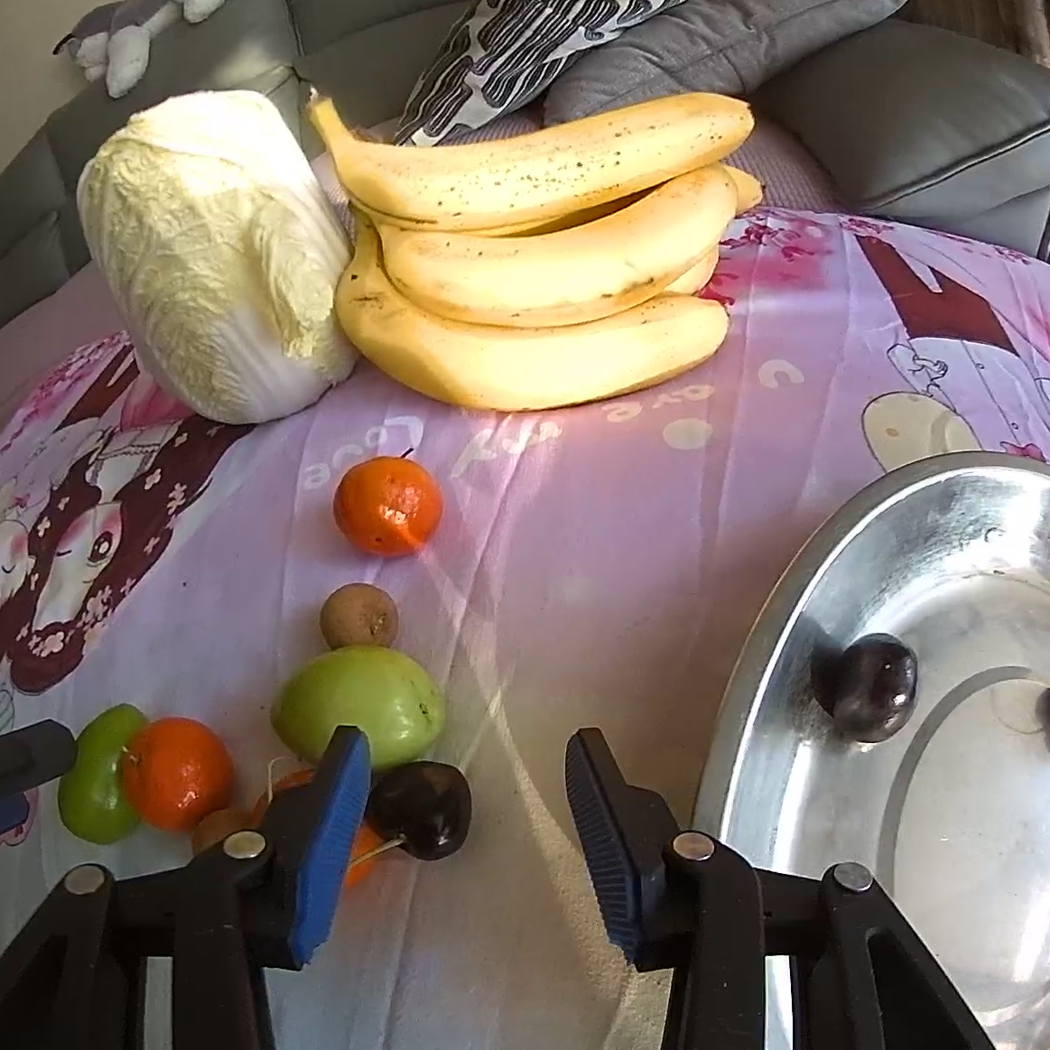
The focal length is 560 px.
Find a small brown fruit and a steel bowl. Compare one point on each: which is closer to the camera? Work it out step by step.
Small brown fruit: pixel (359, 615), depth ≈ 17.2 cm
Steel bowl: pixel (768, 645), depth ≈ 11.8 cm
Comparison: 11.8 < 17.2
Closer to the camera: steel bowl
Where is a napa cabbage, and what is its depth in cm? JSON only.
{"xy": [209, 246], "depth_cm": 15.9}
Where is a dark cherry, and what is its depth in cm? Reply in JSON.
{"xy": [422, 807], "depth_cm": 13.7}
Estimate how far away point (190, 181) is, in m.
0.14
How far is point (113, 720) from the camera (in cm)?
17.7
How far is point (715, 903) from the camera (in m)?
0.06
